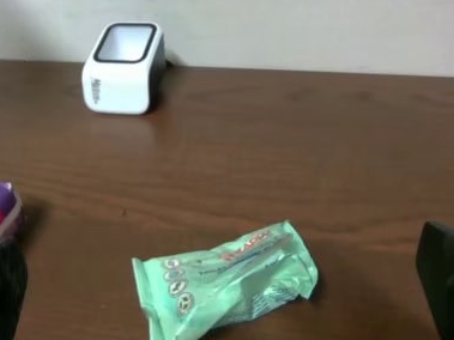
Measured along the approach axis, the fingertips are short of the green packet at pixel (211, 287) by eleven centimetres.
